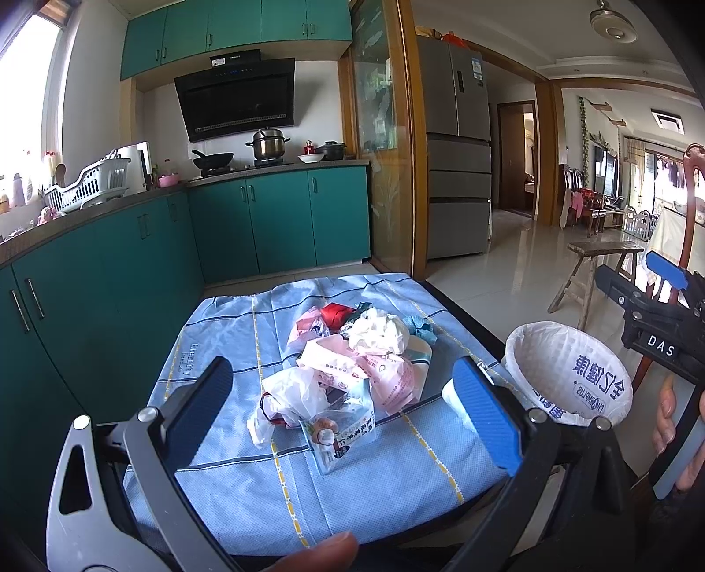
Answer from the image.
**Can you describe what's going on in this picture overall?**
A hand-held gripper faces a table covered with a blue cloth, where a pile of crumpled bags and wrappers is sitting. A lined waste bin stands to the right of the table. Behind it are a kitchen with green cabinets and a bright living area with a tiled floor.

**Which has the lower depth value, the worktop at (229, 497) or the spot at (480, 203)?**
the worktop at (229, 497)

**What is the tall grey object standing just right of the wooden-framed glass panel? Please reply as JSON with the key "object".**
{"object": "refrigerator"}

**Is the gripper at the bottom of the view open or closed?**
The gripper is open.

